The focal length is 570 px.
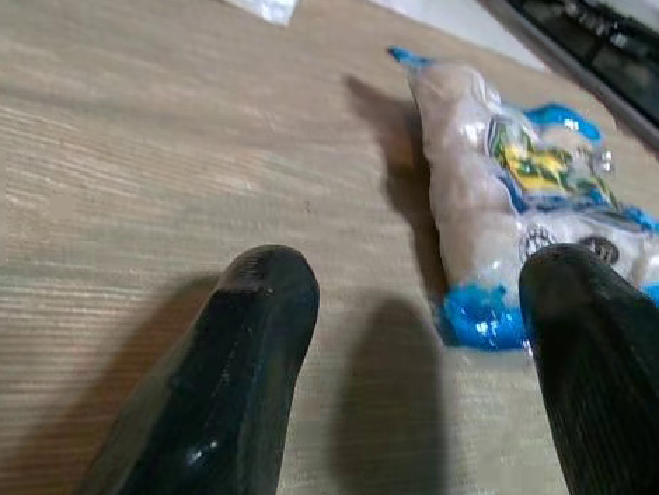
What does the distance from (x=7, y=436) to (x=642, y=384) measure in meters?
0.083

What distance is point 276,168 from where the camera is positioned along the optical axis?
15.5cm

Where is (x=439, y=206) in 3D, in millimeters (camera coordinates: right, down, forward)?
(31, -11, 159)

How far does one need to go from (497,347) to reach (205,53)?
0.131 metres

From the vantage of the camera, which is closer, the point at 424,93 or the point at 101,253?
the point at 101,253

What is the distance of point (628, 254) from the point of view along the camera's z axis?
0.157 meters

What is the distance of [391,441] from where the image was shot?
0.343 feet

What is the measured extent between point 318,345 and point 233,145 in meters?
0.067

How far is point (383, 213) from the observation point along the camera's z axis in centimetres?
15.8

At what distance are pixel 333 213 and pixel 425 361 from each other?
47mm

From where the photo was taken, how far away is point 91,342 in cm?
9.7

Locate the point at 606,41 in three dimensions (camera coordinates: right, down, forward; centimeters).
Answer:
(21.0, -15.6, 41.0)

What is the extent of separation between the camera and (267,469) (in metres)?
0.081

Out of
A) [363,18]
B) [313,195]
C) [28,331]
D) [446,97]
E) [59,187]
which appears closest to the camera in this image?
[28,331]

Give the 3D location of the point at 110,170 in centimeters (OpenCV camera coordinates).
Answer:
(-4.8, -1.7, 12.8)

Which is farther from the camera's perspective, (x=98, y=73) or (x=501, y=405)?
(x=98, y=73)

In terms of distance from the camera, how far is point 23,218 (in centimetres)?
11.1

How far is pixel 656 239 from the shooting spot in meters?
0.165

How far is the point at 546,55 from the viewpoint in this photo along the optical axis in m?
0.412

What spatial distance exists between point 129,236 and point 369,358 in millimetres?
54

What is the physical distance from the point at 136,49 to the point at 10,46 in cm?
3.4

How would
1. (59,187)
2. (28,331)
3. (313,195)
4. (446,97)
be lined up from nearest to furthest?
1. (28,331)
2. (59,187)
3. (313,195)
4. (446,97)

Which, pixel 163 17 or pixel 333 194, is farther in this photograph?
pixel 163 17
